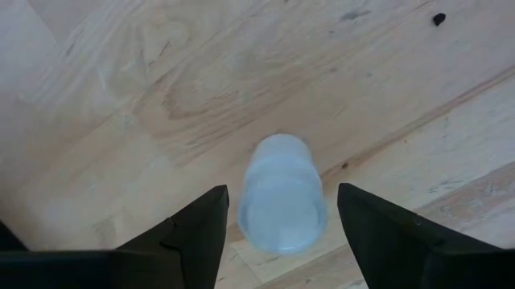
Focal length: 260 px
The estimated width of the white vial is 3.2 centimetres.
